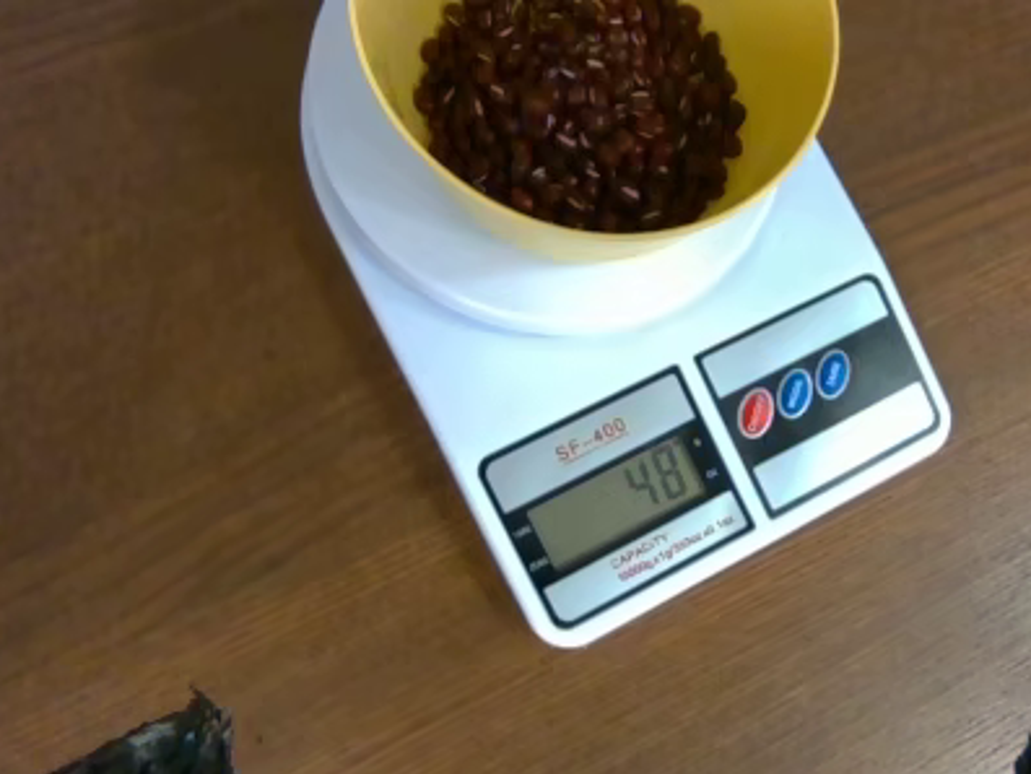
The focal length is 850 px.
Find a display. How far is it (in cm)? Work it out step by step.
Position in the image: (580, 520)
Edge pixels: (541, 541), (691, 463)
Span in the image = sqrt((691 - 541)**2 + (541 - 463)**2) = 169 px
True span ~ 5.1 cm
Distance = focal length * true span / span in the image = 850 * 5.1 / 169 = 25.7 cm
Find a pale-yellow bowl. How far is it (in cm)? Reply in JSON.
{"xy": [772, 48], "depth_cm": 23.4}
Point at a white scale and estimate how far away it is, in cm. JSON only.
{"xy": [679, 393], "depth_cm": 25.7}
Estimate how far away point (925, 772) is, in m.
0.28
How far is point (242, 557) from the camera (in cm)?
25.1
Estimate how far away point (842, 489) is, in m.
0.27
